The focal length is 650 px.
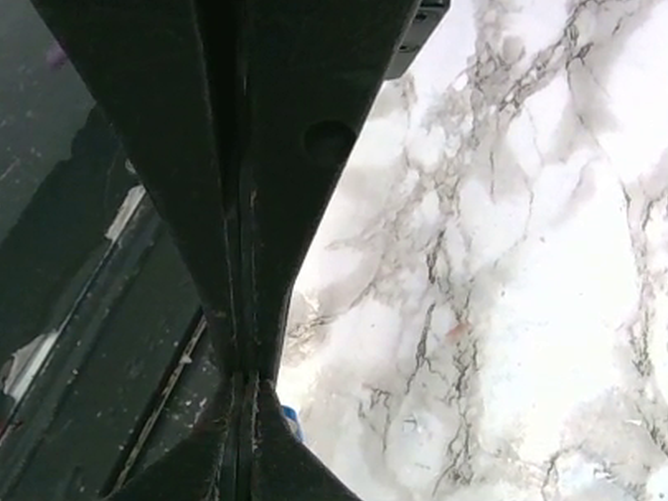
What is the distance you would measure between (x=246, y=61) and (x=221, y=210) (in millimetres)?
30

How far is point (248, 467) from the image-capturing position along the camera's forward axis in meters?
0.091

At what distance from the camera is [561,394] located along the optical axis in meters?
0.290

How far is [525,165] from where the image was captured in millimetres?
352

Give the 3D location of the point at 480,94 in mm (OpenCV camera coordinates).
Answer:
(81, -86, 378)

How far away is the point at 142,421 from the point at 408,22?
263mm

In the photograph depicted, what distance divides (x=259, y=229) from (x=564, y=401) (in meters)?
0.220

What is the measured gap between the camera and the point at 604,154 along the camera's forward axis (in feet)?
1.155

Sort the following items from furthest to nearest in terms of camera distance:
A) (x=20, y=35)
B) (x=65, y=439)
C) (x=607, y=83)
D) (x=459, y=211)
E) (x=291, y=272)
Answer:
1. (x=20, y=35)
2. (x=607, y=83)
3. (x=459, y=211)
4. (x=65, y=439)
5. (x=291, y=272)

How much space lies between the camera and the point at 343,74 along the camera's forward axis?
8.9 centimetres

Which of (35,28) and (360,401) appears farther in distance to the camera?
(35,28)

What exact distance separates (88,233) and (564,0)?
1.014ft

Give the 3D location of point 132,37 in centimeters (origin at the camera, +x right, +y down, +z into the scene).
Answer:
(-2.5, -2.6, 8.1)

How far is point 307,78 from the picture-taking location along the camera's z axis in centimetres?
8.9

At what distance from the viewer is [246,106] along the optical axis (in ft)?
0.317

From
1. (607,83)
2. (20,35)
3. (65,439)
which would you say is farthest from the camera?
(20,35)

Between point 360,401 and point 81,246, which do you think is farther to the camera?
point 81,246

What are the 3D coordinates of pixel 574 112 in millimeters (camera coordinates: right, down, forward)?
(128, -73, 367)

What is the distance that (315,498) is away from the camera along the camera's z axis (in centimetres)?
7.9

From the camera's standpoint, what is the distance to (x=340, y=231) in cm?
33.9

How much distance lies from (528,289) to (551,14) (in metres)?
0.183

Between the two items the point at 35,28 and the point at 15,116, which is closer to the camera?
the point at 15,116

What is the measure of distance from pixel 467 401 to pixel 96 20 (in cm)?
24.9
